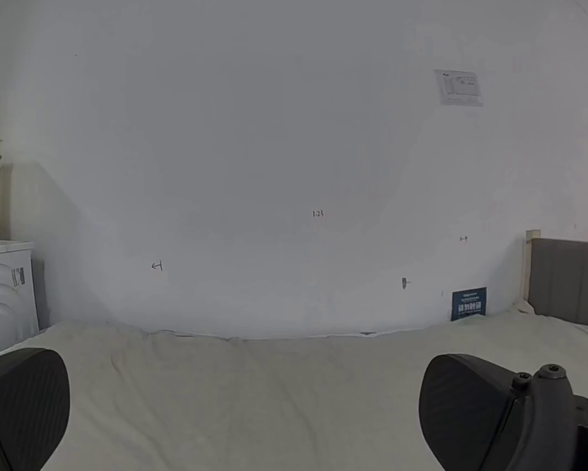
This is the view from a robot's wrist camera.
pixel column 250, row 183 depth (from camera):
1.157 m
3D dist pixel column 234, row 212 to pixel column 100, row 11:
1.261 m
depth reading for pixel column 187, row 197:
1.155 m
